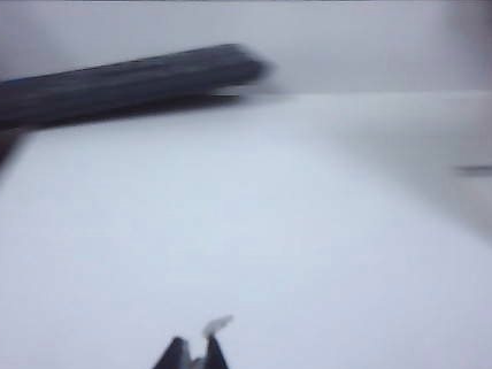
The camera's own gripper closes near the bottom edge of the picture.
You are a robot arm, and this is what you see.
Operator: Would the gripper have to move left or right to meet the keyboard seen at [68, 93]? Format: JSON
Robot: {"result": "left"}
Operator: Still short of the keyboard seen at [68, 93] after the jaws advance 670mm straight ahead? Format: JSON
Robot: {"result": false}
